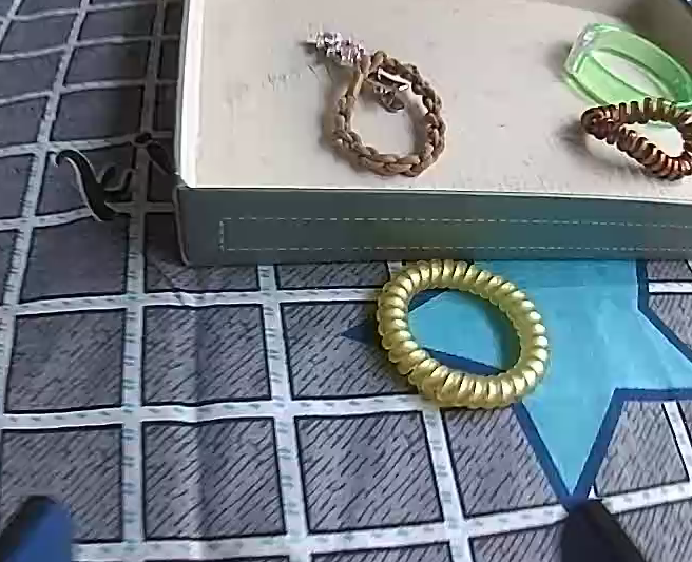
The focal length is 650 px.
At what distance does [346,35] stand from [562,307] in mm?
170

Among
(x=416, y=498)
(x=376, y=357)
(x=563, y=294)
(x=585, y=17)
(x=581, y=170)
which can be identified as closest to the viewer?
(x=416, y=498)

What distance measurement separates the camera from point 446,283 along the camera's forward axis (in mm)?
212

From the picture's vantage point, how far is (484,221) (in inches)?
8.12

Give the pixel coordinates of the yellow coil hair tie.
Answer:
(460,331)

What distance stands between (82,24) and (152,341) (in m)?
0.20

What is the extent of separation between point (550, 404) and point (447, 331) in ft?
0.13

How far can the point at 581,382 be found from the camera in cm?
20.0

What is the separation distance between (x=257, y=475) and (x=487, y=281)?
0.10 m

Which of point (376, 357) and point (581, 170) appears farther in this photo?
point (581, 170)

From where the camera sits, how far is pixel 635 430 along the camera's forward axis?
0.629 feet

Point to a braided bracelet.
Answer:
[383, 116]

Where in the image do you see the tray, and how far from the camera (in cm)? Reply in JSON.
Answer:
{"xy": [518, 235], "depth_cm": 21.5}

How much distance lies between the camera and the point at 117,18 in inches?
11.78

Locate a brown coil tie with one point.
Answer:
(641, 135)

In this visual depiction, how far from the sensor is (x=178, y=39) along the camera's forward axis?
0.29m

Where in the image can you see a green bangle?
(630, 62)

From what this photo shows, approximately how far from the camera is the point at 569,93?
0.980ft

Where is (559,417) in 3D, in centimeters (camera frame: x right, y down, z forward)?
(6.7, 4.1, 19.1)

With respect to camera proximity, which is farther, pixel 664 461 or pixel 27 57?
pixel 27 57

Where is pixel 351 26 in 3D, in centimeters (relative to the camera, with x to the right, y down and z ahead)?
(0.4, -12.7, 30.8)

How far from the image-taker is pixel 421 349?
0.20m
